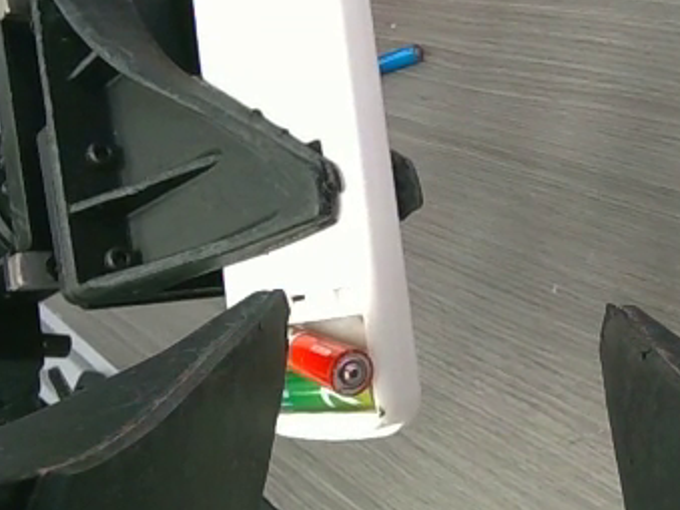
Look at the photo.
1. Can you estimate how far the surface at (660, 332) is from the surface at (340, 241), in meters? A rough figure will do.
0.08 m.
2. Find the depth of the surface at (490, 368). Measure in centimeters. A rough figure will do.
38 cm.
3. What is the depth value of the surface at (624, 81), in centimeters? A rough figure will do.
36 cm.
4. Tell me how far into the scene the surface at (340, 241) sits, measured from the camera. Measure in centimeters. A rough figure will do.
18 cm.
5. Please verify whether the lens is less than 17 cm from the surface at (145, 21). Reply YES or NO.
NO.
